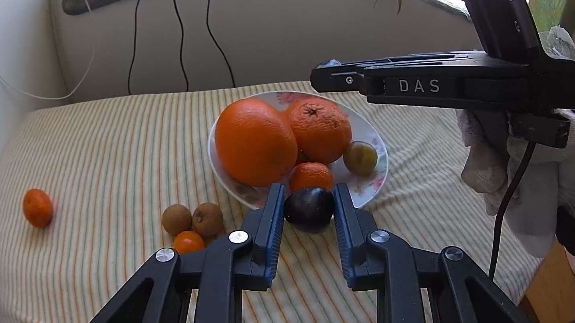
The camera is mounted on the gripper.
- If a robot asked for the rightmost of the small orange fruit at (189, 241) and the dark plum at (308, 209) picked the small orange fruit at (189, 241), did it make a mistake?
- Yes
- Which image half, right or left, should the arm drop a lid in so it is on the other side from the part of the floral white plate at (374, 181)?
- Left
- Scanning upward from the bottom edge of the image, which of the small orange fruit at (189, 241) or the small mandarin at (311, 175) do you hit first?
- The small orange fruit
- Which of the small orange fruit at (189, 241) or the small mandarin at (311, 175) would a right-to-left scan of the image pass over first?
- The small mandarin
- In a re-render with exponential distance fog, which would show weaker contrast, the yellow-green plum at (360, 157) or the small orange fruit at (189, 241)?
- The yellow-green plum
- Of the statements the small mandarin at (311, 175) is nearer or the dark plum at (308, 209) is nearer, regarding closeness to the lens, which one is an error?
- The small mandarin is nearer
